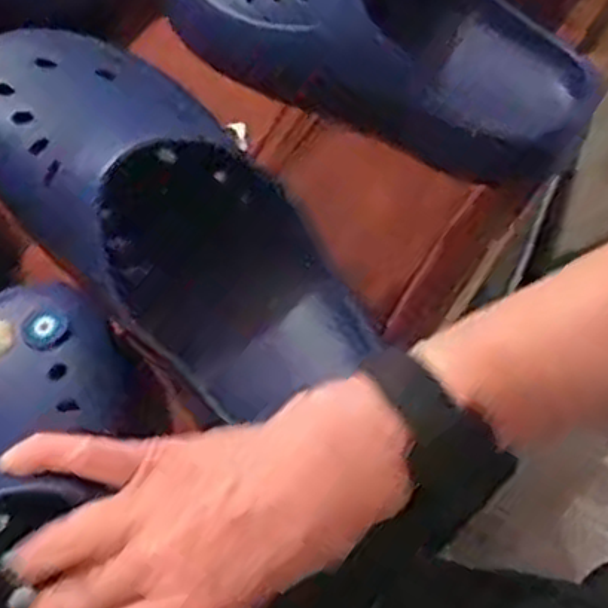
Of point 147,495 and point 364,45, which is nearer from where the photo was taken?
point 147,495

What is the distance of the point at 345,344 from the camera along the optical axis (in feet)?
1.578

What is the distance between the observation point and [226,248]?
46.8cm

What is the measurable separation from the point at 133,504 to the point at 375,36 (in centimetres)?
30.2

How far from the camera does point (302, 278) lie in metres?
0.478

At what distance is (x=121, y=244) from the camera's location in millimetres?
460

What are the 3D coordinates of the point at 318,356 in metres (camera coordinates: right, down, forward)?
(0.007, 0.025, 0.479)

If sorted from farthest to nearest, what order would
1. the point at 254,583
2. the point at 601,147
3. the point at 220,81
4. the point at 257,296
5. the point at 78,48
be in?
the point at 601,147, the point at 220,81, the point at 78,48, the point at 257,296, the point at 254,583

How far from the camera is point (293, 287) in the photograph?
18.77 inches

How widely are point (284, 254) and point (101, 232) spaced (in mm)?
88

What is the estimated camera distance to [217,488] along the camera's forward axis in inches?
14.80

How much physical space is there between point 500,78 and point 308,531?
298mm

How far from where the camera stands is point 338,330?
1.577ft

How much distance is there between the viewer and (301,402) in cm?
38.5

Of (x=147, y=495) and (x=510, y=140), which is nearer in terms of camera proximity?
(x=147, y=495)

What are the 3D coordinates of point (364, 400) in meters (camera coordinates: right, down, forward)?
(0.022, 0.036, 0.375)

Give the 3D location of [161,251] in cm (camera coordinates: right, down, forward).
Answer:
(-6.8, -2.5, 46.4)

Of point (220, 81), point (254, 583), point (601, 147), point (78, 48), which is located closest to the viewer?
point (254, 583)

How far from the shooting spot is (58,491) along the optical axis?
38.3cm

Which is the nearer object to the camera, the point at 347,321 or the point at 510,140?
the point at 347,321

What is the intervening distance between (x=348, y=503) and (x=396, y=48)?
0.284 m

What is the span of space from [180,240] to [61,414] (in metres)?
0.098

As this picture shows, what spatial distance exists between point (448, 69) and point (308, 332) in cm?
18.2
